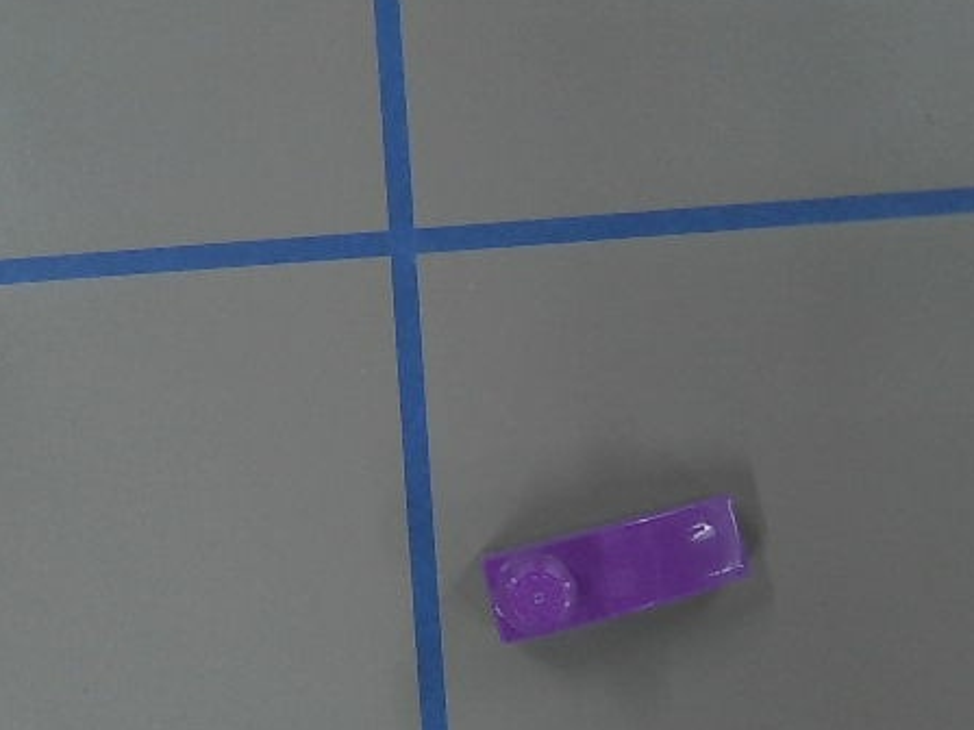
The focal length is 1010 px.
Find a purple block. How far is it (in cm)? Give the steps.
Pixel: (670, 555)
Endpoints: (606, 526), (627, 611)
Size in pixels = sqrt((627 - 606)^2 + (611 - 526)^2) = 88 px
True size: about 2.9 cm
Depth = focal length * true size / size in pixels = 1010 * 2.9 / 88 = 33.3 cm
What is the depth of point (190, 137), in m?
0.389
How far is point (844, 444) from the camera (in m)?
0.378
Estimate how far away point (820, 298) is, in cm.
38.0
